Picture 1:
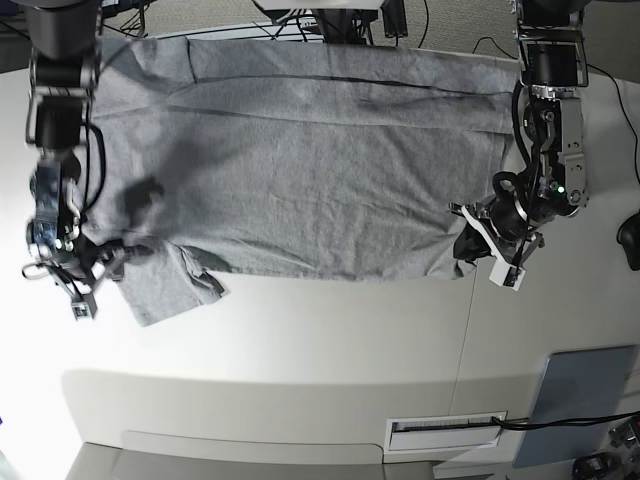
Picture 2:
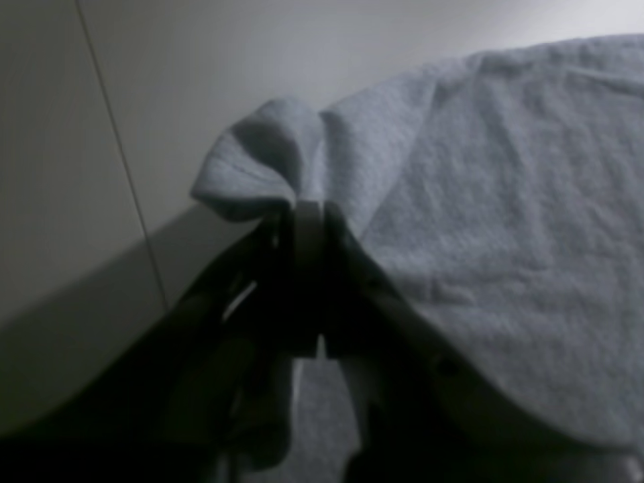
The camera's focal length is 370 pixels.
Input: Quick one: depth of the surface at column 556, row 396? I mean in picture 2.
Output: Its depth is about 18.8 centimeters.
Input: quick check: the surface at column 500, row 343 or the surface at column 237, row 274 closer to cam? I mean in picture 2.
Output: The surface at column 237, row 274 is closer to the camera.
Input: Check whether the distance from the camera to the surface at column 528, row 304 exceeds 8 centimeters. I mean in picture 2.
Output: Yes.
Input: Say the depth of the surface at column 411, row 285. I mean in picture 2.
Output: It's roughly 18.1 centimeters from the lens.
